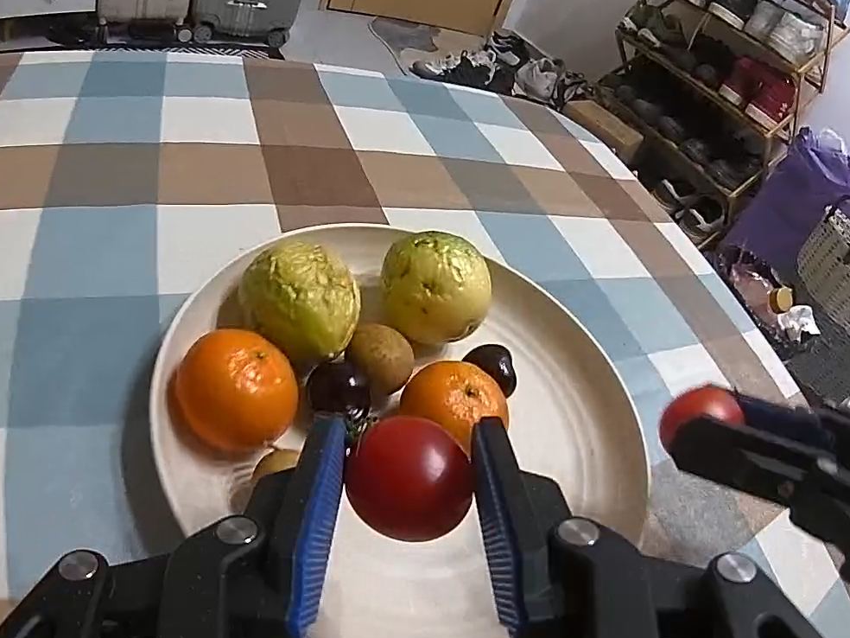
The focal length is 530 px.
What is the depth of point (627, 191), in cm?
47.0
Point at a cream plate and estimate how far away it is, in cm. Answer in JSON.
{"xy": [409, 610], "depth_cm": 15.9}
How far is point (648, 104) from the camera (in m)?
1.628
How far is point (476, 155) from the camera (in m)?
0.408
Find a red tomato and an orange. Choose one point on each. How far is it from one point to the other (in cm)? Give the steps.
Red tomato: pixel (409, 485), depth ≈ 11.0 cm
Orange: pixel (231, 388), depth ≈ 16.4 cm
Difference across the image ≈ 5.8 cm
Depth difference = 16.4 − 11.0 = 5.4 cm
Straight-line distance = √(difference across the image² + depth difference²) = √(5.8² + 5.4²) = 7.9 cm
